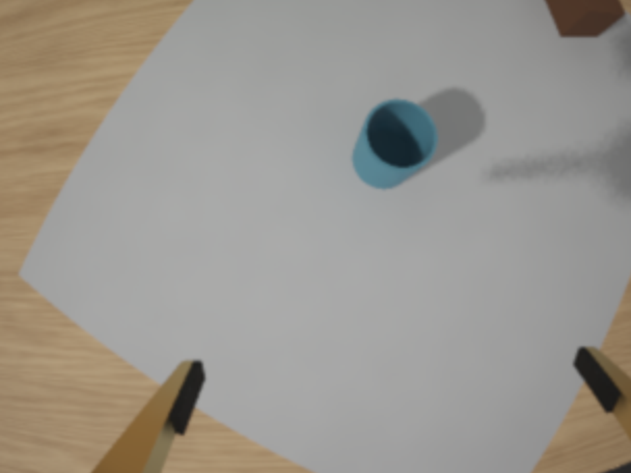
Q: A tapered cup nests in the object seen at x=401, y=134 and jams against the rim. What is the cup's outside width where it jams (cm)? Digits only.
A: 3.3
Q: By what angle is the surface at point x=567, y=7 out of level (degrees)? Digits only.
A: 90
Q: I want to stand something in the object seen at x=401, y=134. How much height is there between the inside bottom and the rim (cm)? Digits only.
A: 4.4
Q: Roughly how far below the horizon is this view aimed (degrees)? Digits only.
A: 85
